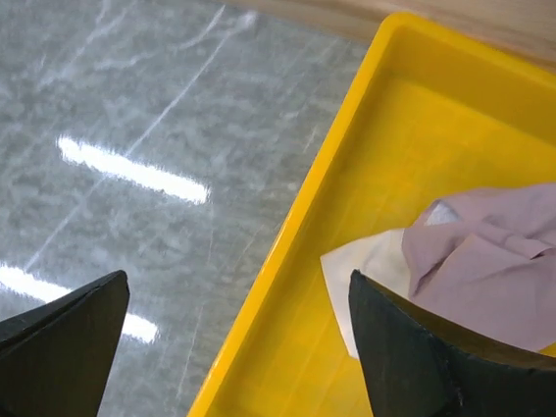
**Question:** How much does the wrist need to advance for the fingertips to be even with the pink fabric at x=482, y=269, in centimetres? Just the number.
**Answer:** 7.8

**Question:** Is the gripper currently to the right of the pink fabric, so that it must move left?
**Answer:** nope

